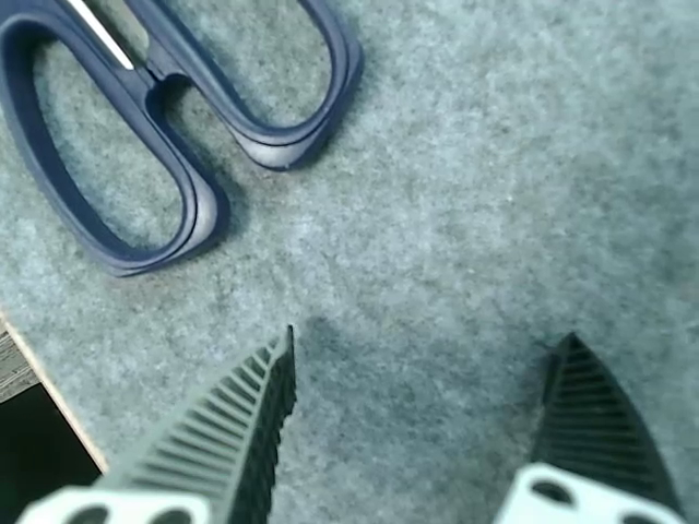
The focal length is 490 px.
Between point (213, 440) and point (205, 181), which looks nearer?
point (213, 440)

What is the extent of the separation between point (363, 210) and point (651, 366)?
74mm

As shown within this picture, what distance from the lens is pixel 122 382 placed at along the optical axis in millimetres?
128

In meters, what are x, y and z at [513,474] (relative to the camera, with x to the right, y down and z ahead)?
(0.040, 0.051, 0.119)

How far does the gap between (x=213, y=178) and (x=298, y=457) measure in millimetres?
72

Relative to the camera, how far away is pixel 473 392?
117mm

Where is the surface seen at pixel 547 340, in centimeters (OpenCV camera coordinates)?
(4.6, 1.8, 11.3)

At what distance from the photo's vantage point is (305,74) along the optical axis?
0.362ft

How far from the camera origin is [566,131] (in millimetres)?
106

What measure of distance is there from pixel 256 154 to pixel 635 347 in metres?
0.09

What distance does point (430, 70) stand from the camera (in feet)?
0.35

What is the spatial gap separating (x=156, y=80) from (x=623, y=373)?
12.3 centimetres

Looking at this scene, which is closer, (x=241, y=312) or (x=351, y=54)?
(x=351, y=54)

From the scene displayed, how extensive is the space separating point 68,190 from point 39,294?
30 mm

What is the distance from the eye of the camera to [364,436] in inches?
4.80

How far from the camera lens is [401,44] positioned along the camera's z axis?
0.11 m

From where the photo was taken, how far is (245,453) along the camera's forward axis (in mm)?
81

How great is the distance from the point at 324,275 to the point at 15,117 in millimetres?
80

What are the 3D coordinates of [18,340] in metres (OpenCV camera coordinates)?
(-0.087, 0.021, 0.130)

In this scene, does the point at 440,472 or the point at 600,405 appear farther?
the point at 440,472

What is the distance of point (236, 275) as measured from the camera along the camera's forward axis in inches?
4.72
